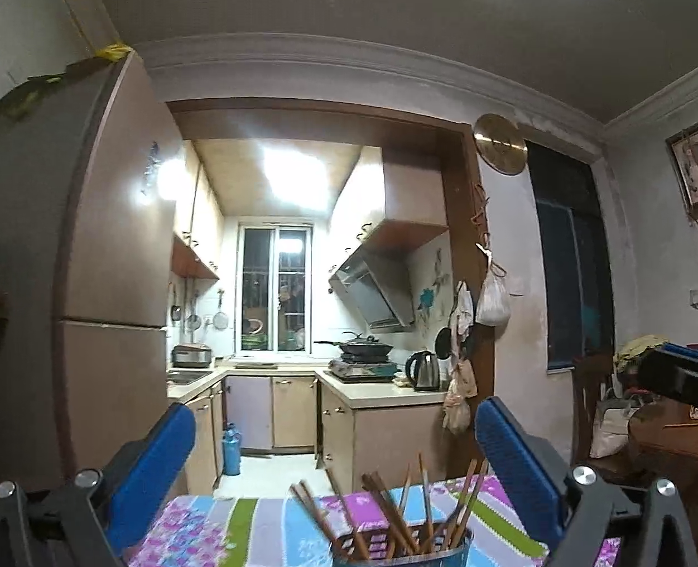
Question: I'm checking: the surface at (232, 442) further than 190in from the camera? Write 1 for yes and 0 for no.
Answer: 0

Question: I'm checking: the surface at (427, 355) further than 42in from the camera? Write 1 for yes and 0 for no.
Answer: 1

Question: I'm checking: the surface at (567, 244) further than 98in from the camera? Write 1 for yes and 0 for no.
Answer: 0

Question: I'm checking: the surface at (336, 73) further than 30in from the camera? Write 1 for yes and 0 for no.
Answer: 1

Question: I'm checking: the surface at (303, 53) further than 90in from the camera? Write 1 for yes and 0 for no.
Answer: 0

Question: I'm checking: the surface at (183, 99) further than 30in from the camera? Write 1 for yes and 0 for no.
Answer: 1

